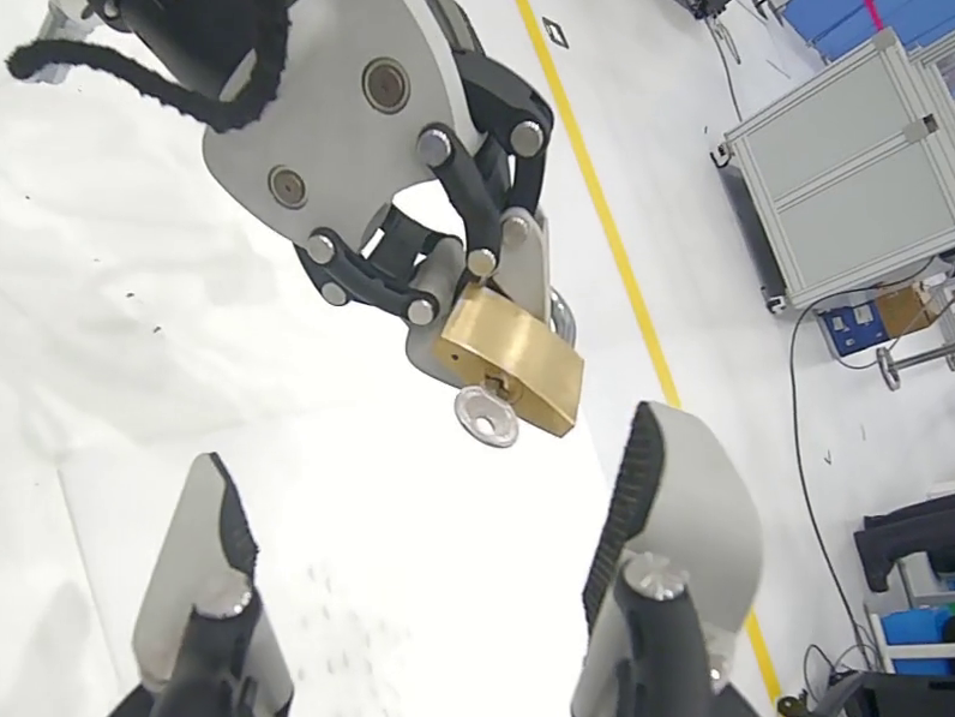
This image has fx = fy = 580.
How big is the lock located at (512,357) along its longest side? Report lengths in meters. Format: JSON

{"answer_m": 0.044}

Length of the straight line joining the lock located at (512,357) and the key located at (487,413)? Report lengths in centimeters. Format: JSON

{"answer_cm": 1.7}

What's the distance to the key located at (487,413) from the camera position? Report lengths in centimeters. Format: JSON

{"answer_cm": 15.5}

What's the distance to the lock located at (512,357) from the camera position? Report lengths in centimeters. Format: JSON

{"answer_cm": 15.7}

